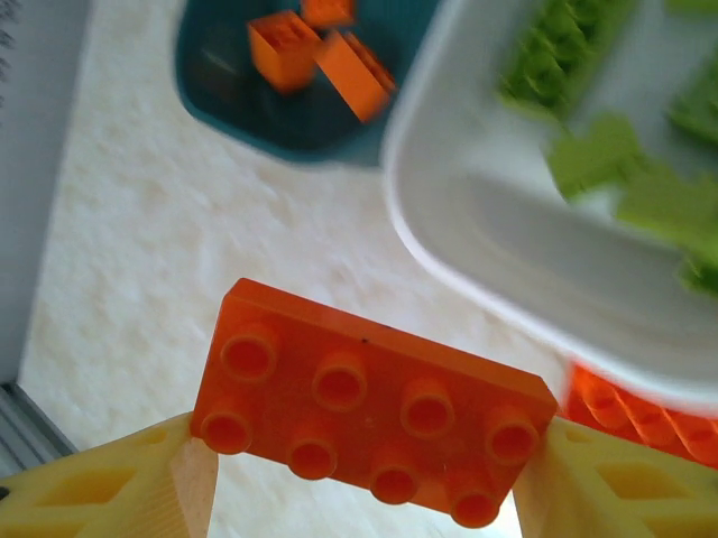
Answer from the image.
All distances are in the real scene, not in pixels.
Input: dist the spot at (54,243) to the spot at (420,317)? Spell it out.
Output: forty-two centimetres
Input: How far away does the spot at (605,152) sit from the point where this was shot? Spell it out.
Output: seventeen centimetres
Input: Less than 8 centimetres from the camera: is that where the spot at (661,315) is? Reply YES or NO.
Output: NO
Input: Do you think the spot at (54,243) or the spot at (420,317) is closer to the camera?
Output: the spot at (420,317)
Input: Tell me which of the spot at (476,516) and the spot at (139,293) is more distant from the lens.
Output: the spot at (139,293)
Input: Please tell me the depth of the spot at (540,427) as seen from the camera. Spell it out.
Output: eight centimetres
